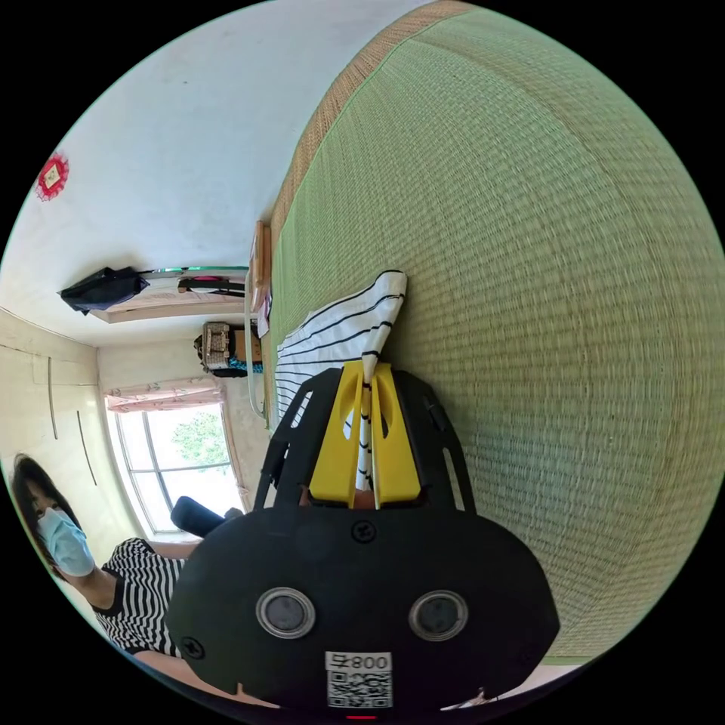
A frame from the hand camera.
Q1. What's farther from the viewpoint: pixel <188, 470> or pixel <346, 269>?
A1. Probably pixel <188, 470>.

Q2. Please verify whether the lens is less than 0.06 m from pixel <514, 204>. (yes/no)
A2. no

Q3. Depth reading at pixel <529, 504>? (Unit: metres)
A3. Around 0.09 m.

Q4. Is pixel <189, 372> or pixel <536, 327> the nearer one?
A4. Pixel <536, 327> is nearer the lens.

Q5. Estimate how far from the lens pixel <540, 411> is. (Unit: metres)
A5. Somewhere near 0.09 m.

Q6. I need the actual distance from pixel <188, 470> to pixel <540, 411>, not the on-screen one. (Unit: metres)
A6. roughly 3.91 m

